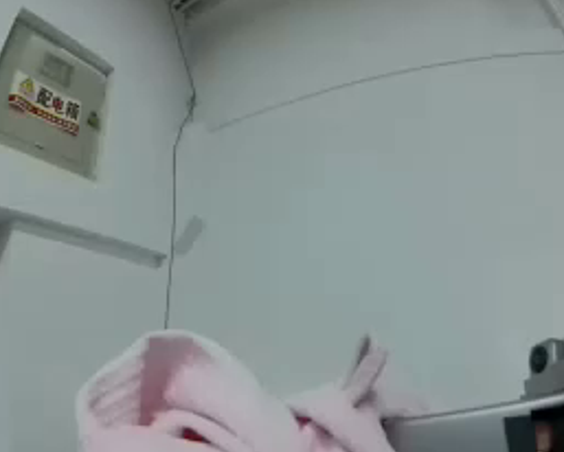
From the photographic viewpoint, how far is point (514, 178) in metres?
1.038

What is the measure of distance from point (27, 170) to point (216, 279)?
806mm

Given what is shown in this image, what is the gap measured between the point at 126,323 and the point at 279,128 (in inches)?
40.06

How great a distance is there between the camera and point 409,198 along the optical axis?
45.61 inches

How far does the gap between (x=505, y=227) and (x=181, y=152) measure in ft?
4.369

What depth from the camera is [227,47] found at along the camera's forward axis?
1728 millimetres

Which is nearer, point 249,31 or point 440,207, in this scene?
point 440,207

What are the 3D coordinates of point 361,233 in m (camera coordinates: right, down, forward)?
(0.281, 0.022, 1.188)

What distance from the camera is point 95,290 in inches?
40.83

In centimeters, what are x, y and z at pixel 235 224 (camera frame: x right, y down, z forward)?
(-19.2, -0.8, 139.8)

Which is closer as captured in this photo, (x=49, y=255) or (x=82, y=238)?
(x=49, y=255)

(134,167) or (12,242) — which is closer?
(12,242)

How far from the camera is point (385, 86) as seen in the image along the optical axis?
131.8cm

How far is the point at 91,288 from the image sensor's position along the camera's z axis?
102.2 cm

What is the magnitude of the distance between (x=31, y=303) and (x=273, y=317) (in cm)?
83.3

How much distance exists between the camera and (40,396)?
29.29 inches

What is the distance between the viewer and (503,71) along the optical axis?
3.768 feet
